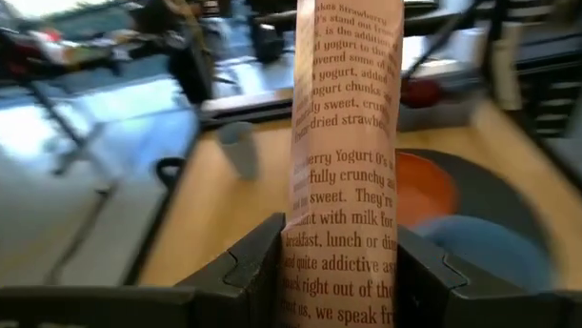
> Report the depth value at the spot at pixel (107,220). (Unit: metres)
2.003 metres
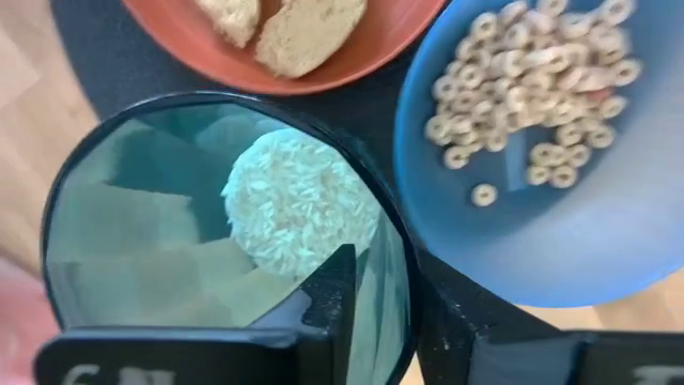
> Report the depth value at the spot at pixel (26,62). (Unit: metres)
0.223 metres
